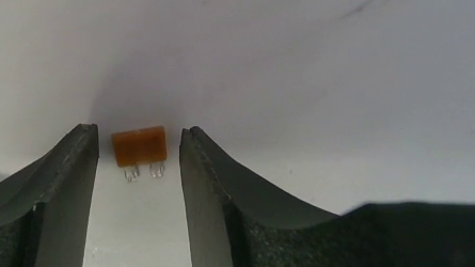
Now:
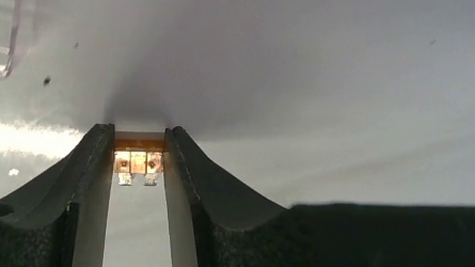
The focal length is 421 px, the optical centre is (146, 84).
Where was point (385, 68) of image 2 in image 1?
out of view
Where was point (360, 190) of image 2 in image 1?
out of view
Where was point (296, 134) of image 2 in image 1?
out of view
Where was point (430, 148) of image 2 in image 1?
out of view
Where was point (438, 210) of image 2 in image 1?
on the gripper
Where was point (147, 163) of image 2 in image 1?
moved
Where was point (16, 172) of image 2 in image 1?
out of view
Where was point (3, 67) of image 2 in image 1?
out of view
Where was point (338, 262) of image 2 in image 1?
on the gripper
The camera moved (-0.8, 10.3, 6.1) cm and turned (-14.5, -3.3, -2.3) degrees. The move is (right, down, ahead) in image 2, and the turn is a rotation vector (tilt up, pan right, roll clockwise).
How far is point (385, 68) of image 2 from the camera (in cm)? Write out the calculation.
In image 1: out of view, so can't triangulate
Depth by eye ≈ 14.2 cm
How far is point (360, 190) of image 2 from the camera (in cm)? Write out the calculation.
In image 1: out of view, so can't triangulate
Depth by eye ≈ 16.2 cm
